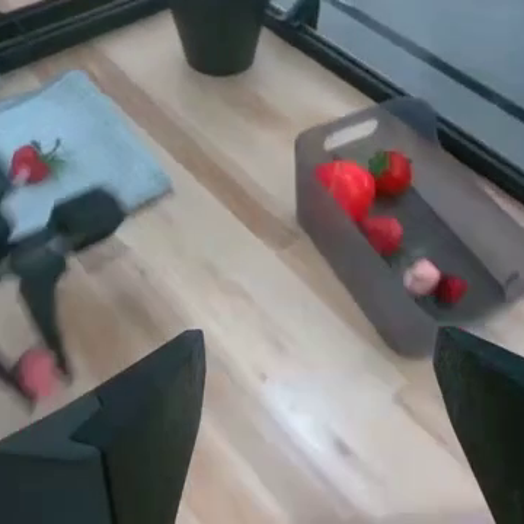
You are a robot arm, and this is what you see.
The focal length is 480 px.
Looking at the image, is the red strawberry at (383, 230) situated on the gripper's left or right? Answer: Right.
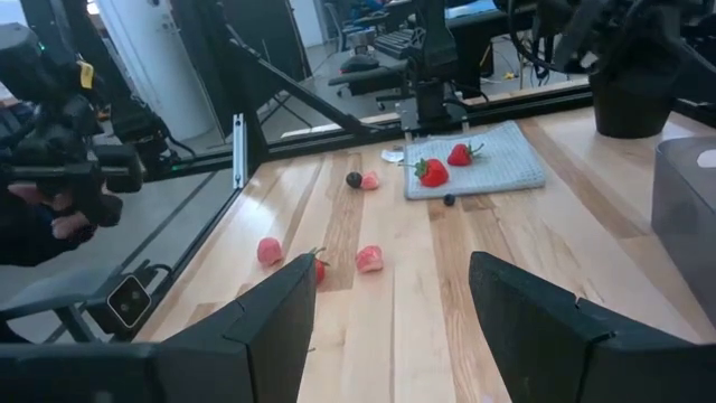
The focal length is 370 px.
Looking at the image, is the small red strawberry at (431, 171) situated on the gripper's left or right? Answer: Right.
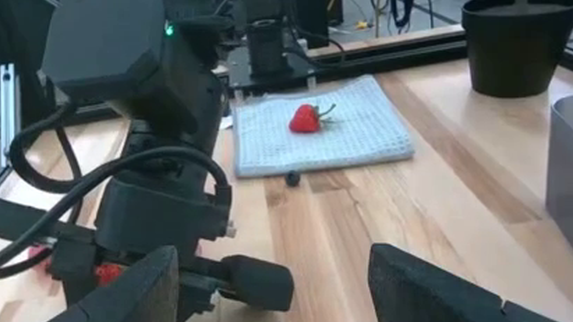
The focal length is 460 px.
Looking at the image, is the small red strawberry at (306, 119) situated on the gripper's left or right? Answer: Right.
